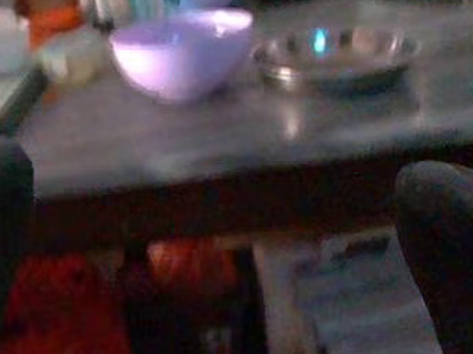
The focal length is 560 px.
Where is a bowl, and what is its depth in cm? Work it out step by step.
Location: (176, 59)
Opposite edges: (121, 70), (250, 43)
Apparent span = √((250 − 121)² + (70 − 43)²) = 132 px
Actual span ≈ 11.8 cm
Depth = focal length × actual span / apparent span = 560 × 11.8 / 132 = 50.1 cm
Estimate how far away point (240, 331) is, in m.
1.072
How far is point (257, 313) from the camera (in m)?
1.052
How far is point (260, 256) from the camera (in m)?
0.977
